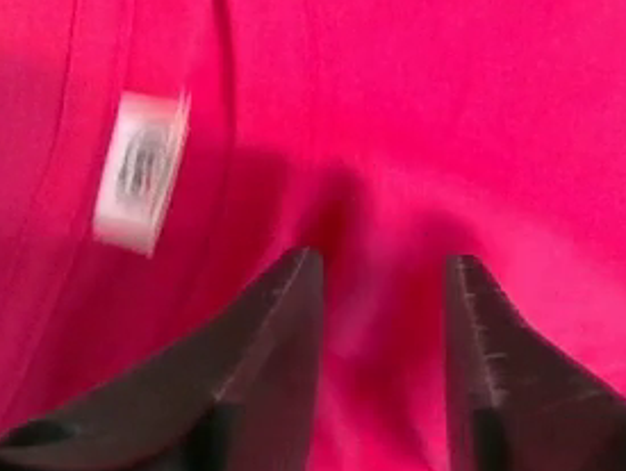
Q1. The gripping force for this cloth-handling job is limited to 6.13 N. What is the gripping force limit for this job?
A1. 6.13 N

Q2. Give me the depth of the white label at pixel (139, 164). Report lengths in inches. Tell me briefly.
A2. 7.6in from the camera.

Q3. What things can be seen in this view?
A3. Bright pink fabric, a small tag, gripper fingers

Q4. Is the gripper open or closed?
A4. The gripper is open.

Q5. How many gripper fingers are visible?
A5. Two

